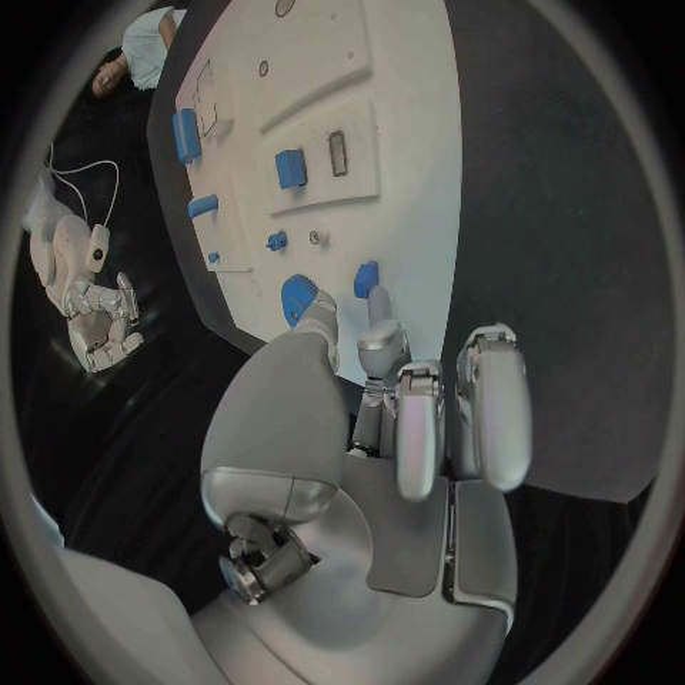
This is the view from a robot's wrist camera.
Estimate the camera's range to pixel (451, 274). 120 mm
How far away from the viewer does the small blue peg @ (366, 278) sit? 135 mm
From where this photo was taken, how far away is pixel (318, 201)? 137 mm
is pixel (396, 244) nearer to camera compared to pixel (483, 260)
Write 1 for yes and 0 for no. 0
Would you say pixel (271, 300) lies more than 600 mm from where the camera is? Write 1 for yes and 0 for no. 0
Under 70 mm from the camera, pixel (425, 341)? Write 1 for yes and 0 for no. 0
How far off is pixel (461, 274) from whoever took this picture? 116 mm
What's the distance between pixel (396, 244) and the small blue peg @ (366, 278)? 30 mm
